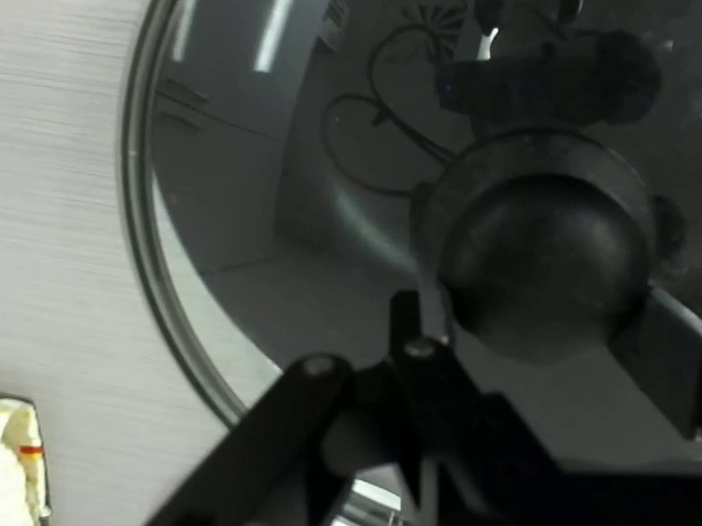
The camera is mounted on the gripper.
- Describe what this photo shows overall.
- A shiny, dark glass lid with a metal rim and a round black knob rests on a pale, streaky surface. The dark jaws of a gripper reach in from the bottom, close to the knob. The glass reflects the room, including what look like cupboards and a looping cable, and a bit of something cream-coloured with a red and yellow mark shows at the lower left.
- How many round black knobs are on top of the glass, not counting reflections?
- There is one.
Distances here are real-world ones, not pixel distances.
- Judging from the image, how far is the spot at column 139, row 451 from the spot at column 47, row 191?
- 194 mm.
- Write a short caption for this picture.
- A gripper reaches for the knob of a glass lid on a pale surface.
